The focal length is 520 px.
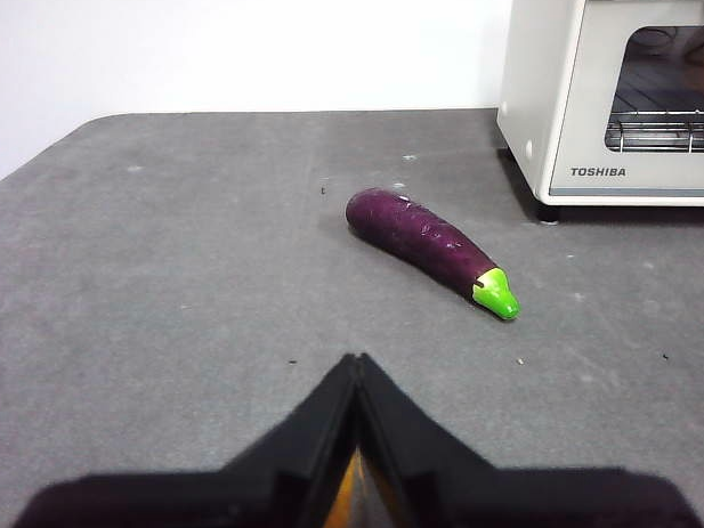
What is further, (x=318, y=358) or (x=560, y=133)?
(x=560, y=133)

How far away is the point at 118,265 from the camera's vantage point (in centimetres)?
39.7

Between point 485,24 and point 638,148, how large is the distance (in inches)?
14.73

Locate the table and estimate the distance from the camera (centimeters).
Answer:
(152, 276), 38.3 centimeters

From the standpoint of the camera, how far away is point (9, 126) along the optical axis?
2.419ft

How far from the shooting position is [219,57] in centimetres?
69.9

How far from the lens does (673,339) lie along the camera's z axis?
31.2cm

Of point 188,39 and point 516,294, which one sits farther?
point 188,39

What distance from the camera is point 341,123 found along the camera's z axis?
2.244 feet

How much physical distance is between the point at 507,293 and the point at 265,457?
0.269 metres

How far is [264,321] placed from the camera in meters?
0.336

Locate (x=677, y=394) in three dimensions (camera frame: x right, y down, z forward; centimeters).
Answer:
(17.3, 6.9, 27.5)

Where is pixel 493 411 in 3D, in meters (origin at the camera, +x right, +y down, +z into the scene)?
(0.073, 0.077, 0.269)

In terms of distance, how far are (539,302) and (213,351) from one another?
0.212 metres

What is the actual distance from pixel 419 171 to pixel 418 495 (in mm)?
499

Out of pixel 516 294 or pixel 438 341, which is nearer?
pixel 438 341

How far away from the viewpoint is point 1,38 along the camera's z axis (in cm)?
67.8

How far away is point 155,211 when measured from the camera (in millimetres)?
475
